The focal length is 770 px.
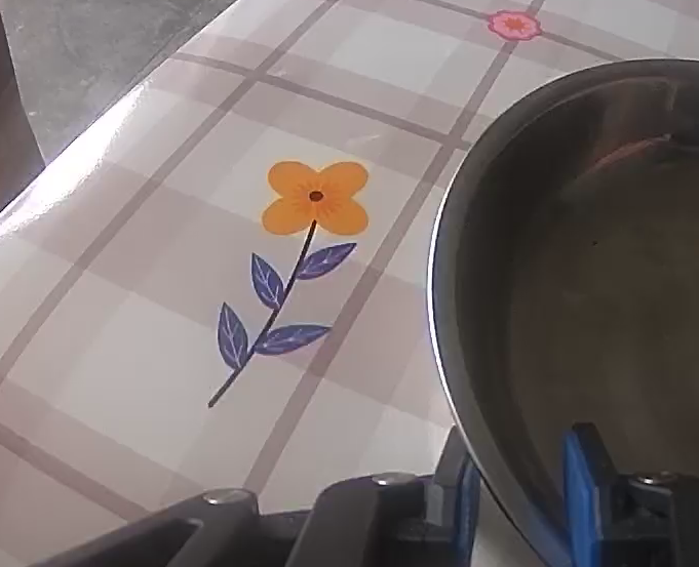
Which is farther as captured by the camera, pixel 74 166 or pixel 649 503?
pixel 74 166

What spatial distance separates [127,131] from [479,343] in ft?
0.479

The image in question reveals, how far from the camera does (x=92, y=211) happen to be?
0.723ft

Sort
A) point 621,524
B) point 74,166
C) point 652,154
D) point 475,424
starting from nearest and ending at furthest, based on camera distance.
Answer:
1. point 621,524
2. point 475,424
3. point 652,154
4. point 74,166

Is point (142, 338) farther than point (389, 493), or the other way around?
point (142, 338)

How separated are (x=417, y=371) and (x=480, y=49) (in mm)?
141

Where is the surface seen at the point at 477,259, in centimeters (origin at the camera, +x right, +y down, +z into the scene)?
(2.8, -0.5, 16.9)

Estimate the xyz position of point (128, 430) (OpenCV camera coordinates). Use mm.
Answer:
(-54, 35, 178)

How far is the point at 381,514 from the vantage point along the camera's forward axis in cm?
9.4

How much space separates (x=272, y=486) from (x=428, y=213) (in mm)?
94

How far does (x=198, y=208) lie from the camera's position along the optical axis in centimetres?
22.2

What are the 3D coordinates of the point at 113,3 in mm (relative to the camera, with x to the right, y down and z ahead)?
(-393, -433, 1126)

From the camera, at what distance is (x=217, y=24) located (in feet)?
0.924

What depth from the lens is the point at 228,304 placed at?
0.201 meters

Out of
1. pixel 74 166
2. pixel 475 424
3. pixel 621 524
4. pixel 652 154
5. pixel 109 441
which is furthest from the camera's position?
pixel 74 166

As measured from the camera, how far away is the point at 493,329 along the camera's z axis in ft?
0.544

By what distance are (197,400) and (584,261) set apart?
0.334 feet

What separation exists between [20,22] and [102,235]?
1.078 metres

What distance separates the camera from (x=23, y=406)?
18.0 cm

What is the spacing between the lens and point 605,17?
29.2 centimetres

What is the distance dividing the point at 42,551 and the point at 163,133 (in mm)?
136

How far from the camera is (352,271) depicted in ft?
0.685

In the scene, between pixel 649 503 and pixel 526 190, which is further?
pixel 526 190
